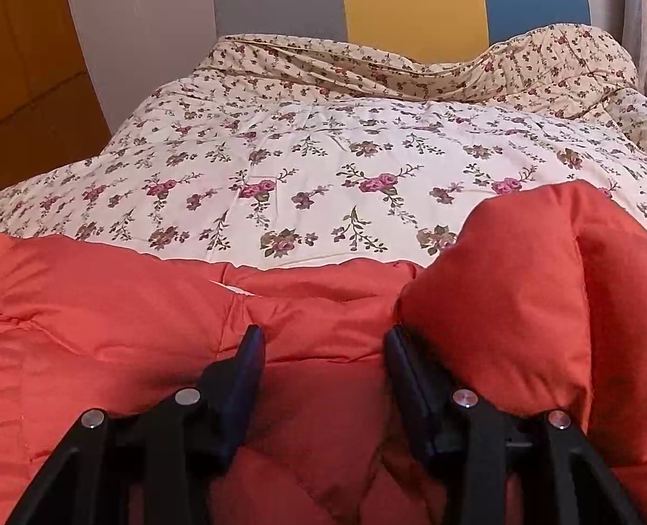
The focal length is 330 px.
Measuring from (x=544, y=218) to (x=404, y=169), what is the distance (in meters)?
0.18

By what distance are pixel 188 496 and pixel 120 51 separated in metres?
1.71

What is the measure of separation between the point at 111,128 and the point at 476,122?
1.75 meters

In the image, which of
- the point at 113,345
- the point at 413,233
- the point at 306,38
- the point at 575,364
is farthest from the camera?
the point at 306,38

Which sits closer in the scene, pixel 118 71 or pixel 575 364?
pixel 575 364

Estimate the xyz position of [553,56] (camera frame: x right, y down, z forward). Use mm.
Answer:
(615, -546, 588)

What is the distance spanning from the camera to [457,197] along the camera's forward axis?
0.22 m

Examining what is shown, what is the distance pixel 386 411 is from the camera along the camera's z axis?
10.0 cm

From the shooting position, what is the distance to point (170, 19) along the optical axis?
965 mm

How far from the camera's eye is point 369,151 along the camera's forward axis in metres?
0.27

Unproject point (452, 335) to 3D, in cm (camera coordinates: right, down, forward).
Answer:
(3.8, 2.1, 8.9)

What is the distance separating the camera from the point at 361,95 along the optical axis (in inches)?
29.80

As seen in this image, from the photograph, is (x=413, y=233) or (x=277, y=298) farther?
(x=413, y=233)

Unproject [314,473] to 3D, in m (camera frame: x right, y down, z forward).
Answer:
(-0.003, 0.065, 0.087)

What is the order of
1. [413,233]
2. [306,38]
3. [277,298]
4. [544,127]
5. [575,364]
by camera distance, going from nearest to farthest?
[575,364]
[277,298]
[413,233]
[544,127]
[306,38]

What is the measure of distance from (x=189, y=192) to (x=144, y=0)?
1356 mm

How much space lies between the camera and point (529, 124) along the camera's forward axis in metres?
0.43

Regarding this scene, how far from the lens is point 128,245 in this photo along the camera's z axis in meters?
0.23

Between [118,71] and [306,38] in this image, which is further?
[118,71]

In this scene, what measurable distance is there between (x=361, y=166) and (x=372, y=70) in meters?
0.59

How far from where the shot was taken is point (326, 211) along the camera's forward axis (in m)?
0.23

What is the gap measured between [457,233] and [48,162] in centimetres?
161.1

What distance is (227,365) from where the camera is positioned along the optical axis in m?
0.09
